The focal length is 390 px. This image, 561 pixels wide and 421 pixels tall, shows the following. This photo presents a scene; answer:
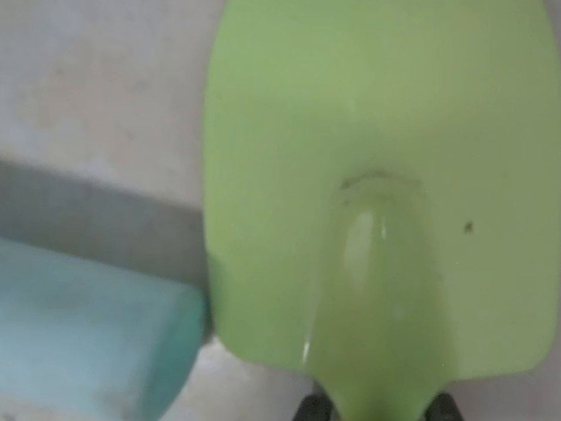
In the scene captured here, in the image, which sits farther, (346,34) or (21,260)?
(21,260)

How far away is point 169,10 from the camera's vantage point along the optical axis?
0.080 meters

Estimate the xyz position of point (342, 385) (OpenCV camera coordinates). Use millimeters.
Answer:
(14, 33, 82)

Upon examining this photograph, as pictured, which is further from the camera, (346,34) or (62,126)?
(62,126)

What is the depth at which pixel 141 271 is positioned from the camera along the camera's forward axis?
0.097 meters

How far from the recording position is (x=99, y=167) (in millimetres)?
92

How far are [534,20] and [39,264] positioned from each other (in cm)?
10.6

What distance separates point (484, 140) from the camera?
0.069 m

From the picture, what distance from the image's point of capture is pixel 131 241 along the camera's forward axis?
96 mm

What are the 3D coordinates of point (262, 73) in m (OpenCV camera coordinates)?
(-0.003, -0.024, 0.076)

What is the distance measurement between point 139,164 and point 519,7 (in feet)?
0.266

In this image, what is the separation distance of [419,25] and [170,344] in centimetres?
7.4

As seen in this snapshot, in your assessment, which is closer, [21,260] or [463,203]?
[463,203]

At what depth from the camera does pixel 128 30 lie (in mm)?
83

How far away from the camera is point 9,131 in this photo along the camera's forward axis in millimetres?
94

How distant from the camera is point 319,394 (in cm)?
9.4

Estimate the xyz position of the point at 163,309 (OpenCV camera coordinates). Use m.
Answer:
(-0.021, 0.018, 0.087)

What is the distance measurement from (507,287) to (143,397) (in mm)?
73

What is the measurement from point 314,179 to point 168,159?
0.101 feet

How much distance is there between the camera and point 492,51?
65mm
